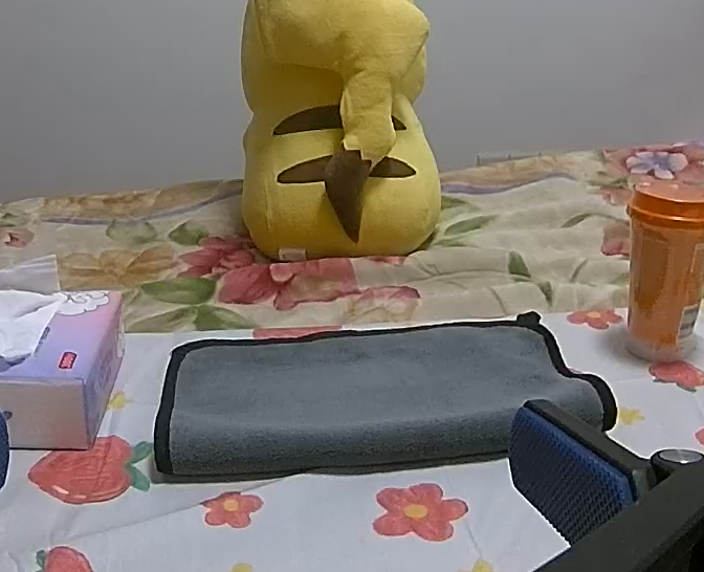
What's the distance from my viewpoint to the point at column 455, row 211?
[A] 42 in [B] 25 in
[A] 42 in
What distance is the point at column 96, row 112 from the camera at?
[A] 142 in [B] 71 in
[B] 71 in
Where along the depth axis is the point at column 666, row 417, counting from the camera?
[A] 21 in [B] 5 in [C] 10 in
[A] 21 in
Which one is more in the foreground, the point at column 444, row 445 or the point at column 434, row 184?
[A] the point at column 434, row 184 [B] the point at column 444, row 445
[B] the point at column 444, row 445
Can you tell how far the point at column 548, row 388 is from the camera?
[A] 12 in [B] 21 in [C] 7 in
[B] 21 in
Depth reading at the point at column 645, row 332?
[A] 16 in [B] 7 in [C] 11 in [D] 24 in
[D] 24 in
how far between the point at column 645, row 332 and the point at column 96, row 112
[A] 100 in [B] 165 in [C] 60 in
[C] 60 in
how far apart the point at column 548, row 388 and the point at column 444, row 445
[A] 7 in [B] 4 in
[B] 4 in
